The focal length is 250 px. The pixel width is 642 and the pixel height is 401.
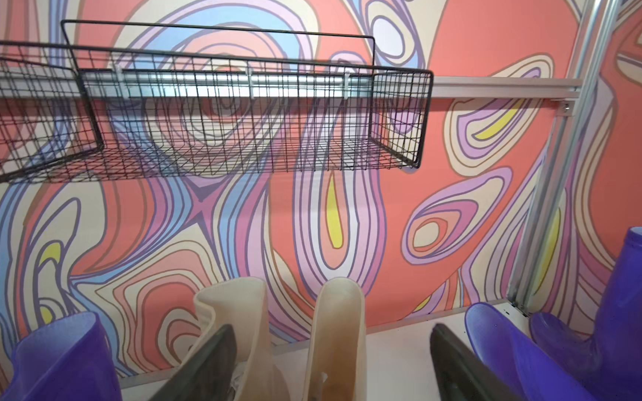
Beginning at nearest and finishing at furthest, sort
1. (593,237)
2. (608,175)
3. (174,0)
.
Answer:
(174,0) → (608,175) → (593,237)

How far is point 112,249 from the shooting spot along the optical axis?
1.345ft

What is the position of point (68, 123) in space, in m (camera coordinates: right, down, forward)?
(-0.338, -0.097, 0.350)

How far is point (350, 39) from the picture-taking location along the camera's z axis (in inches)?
15.08

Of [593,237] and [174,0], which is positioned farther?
[593,237]

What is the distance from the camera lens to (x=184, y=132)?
0.379m

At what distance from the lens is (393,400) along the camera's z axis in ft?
1.298

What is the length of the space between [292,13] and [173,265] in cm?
42.1

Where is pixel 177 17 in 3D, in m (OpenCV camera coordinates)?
(-0.190, -0.227, 0.337)

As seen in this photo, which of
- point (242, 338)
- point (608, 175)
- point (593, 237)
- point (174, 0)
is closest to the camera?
point (242, 338)

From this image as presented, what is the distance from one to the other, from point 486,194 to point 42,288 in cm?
80.1

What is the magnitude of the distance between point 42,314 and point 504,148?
2.819ft

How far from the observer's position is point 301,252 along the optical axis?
0.476 m

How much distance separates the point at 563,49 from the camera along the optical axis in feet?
1.432

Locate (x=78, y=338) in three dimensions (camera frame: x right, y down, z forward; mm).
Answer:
(-176, 94, 190)

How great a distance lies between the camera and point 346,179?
0.451 m

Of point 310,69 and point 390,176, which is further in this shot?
point 390,176

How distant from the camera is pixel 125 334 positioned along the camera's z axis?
1.487ft

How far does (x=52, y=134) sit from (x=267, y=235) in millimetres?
317

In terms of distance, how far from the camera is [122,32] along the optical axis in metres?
0.332

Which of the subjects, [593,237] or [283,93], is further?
[593,237]

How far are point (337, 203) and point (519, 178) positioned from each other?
0.402 metres

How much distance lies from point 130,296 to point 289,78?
1.400ft
